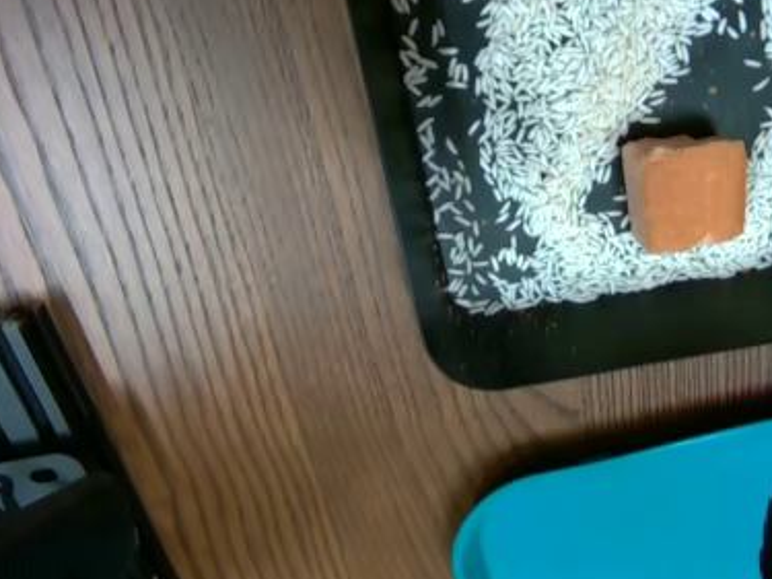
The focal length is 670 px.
Operator: Based on the photo, is the small orange food cube at x=686, y=176 narrow enough to grip with fingers that open to 3 in? (Y/N)
Robot: Y.
Operator: Which way, right or left, should the small orange food cube at x=686, y=176 be shifted to be centred horizontally in the image?
Robot: Left.
